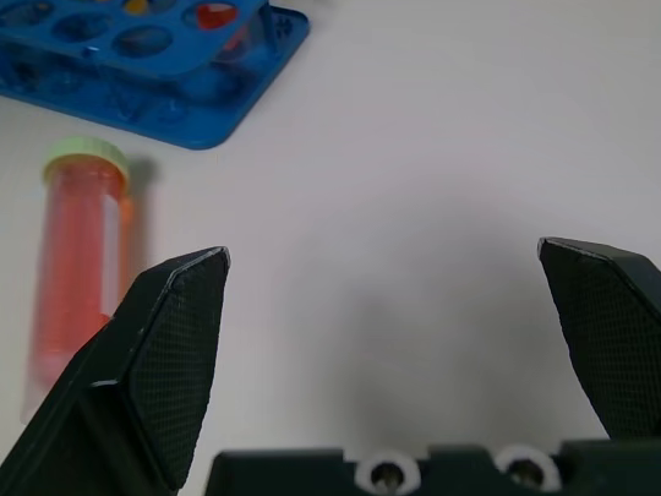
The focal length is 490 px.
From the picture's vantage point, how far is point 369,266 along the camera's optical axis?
0.673 feet

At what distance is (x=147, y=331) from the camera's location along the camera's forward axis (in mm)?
67

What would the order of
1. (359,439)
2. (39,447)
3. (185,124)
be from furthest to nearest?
1. (185,124)
2. (359,439)
3. (39,447)

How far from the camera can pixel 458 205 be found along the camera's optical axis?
223 mm

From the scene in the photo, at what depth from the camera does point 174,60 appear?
229mm

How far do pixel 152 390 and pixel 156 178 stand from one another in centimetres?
19.3

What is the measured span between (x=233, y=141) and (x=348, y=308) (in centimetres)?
11.7

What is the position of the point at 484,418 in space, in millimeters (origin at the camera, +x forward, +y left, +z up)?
(164, -53, -59)

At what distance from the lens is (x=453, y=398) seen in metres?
0.169

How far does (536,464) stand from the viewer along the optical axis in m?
0.053

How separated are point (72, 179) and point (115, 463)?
0.178 metres

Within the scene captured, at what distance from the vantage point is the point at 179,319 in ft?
0.248

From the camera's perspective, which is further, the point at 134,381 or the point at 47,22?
the point at 47,22

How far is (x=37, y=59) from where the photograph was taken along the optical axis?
10.94 inches

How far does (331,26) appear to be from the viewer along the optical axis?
1.040 feet

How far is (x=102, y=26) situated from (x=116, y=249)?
0.138 metres

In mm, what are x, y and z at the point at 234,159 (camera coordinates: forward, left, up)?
(248, 49, 45)

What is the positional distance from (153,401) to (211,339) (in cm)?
2.5

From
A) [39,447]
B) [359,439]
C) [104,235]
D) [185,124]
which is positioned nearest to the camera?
[39,447]

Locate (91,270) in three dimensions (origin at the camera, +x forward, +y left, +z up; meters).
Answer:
(0.189, 0.093, -0.009)

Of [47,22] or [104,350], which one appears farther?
[47,22]

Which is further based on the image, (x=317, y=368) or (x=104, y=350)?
(x=317, y=368)

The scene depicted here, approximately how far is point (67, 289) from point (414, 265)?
0.445ft
